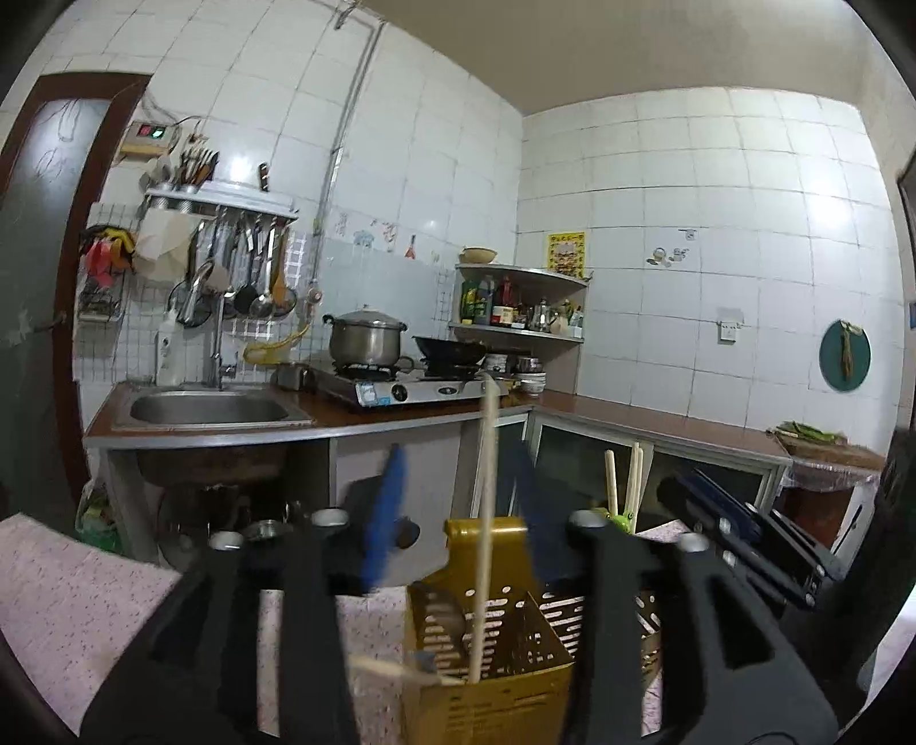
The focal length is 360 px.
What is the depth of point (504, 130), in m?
2.01
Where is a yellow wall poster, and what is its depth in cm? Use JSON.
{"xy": [564, 247], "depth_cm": 198.1}
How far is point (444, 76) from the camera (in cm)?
156.5
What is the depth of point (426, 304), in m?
1.76
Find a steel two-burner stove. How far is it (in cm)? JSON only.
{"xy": [360, 386], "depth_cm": 95.3}
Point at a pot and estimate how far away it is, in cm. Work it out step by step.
Position in the image: (364, 337)
Opposite edges: (367, 365), (369, 310)
Size in the image = √((369 - 367)² + (365 - 310)²) = 55 px
Real size ≈ 17.5 cm
Distance = focal length · real size / size in the image = 360 · 17.5 / 55 = 114.5 cm
